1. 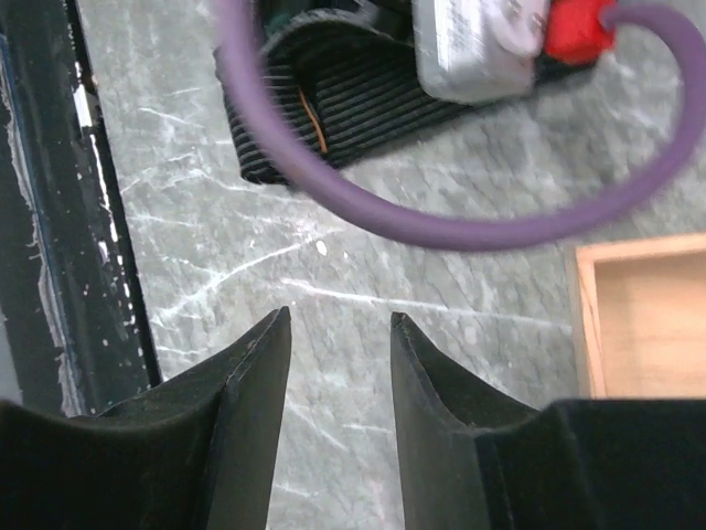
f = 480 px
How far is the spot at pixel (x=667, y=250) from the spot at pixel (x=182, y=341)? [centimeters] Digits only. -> 27.7
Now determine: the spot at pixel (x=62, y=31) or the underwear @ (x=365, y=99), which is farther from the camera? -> spot at pixel (x=62, y=31)
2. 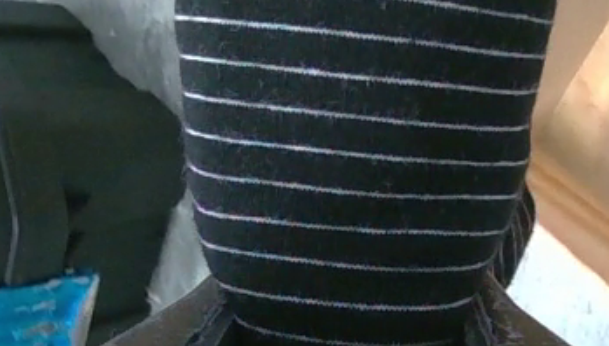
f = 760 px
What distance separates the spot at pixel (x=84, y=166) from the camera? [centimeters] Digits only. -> 38.1
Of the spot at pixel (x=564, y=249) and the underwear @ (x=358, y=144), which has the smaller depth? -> underwear @ (x=358, y=144)
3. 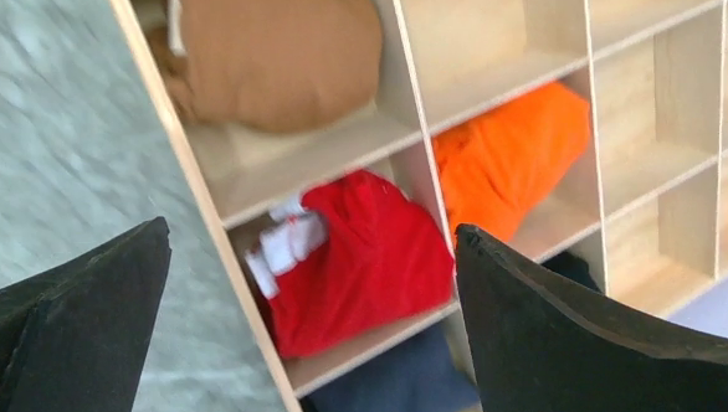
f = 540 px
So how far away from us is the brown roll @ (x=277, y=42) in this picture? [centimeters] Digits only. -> 22.4
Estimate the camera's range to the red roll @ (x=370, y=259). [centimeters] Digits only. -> 27.1
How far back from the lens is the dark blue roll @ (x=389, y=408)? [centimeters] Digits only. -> 32.9
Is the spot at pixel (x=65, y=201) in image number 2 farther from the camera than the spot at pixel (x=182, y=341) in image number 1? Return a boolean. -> True
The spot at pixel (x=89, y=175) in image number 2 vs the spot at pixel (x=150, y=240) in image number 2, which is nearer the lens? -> spot at pixel (x=89, y=175) in image number 2
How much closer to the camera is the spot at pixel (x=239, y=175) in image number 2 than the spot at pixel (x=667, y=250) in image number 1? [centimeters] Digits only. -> 8.8
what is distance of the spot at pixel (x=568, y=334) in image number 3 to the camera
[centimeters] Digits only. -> 8.2
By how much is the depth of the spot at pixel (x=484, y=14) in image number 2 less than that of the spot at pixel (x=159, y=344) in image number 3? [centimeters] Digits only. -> 20.4
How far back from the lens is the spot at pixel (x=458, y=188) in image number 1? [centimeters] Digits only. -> 26.1
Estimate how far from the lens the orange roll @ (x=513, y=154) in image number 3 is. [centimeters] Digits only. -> 30.4
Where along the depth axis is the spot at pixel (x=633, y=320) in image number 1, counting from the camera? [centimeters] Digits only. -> 23.4
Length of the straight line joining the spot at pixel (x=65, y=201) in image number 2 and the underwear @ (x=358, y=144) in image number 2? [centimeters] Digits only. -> 29.4
